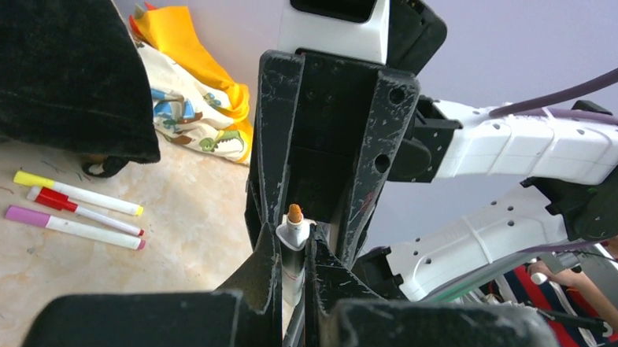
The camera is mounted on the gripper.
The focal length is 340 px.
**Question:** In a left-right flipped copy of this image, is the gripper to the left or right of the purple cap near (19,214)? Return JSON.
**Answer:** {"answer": "left"}

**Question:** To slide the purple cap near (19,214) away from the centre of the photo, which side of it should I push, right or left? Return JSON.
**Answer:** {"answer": "right"}

